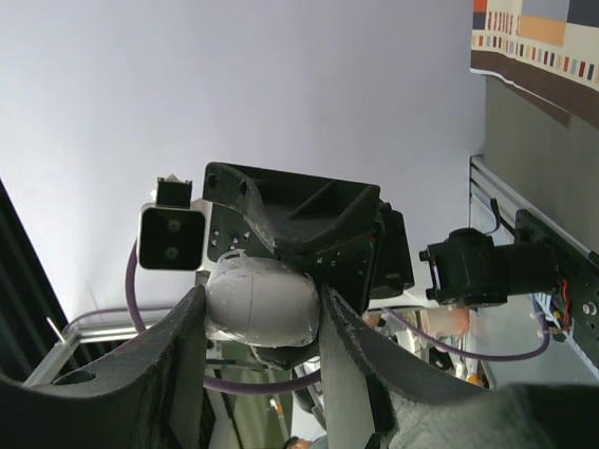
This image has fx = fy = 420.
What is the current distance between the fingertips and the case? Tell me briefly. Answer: The case lies roughly 1.4cm from the fingertips.
